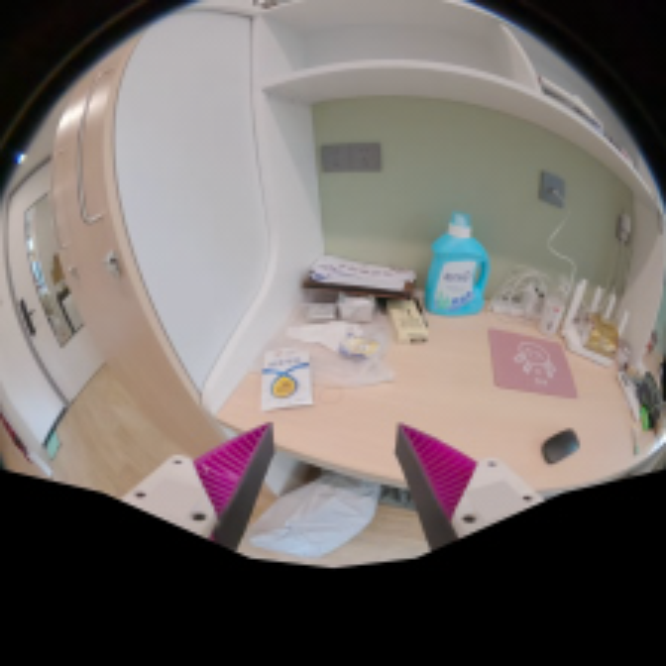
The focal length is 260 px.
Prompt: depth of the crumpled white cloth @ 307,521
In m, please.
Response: 0.671

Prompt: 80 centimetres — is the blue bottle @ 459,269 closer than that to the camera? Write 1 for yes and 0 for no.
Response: 1

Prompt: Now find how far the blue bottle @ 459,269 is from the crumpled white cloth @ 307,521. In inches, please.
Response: 34.3

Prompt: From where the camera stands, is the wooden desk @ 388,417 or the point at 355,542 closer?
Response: wooden desk @ 388,417

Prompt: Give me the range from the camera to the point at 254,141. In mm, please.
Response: 428

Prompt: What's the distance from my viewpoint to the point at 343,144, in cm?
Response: 59.2

